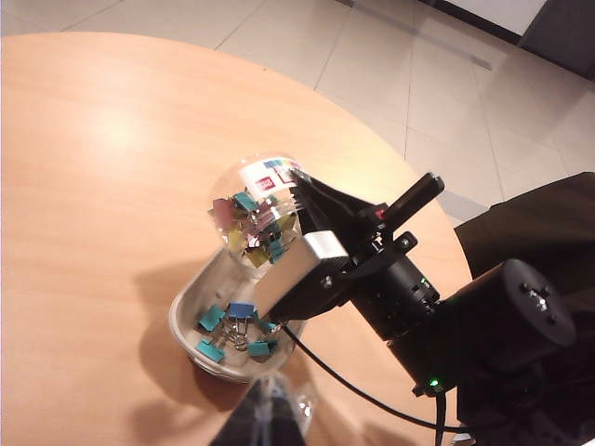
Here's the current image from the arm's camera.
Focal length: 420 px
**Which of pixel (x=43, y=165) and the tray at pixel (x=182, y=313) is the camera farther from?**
pixel (x=43, y=165)

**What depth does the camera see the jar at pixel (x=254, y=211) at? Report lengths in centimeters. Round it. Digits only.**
34

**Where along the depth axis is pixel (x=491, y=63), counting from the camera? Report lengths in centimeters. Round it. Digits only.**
369

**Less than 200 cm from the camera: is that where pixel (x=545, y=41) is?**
no

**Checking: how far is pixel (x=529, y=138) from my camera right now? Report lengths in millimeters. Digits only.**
2895

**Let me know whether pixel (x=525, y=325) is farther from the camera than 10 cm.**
yes

